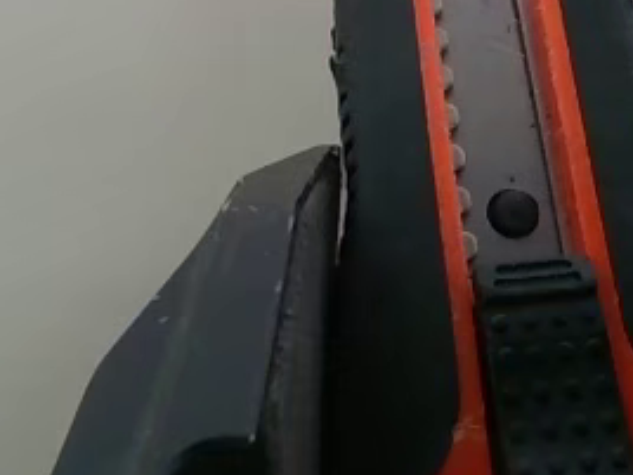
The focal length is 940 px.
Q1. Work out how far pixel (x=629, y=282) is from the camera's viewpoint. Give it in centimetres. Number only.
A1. 7.7

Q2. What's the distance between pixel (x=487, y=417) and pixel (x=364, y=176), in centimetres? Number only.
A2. 2.3

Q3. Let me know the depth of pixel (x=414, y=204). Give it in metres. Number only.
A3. 0.082

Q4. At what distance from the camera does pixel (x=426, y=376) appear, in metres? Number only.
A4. 0.076

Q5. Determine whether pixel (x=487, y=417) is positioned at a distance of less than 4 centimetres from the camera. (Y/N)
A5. N.

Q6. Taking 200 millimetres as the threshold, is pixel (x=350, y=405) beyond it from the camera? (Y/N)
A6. N.

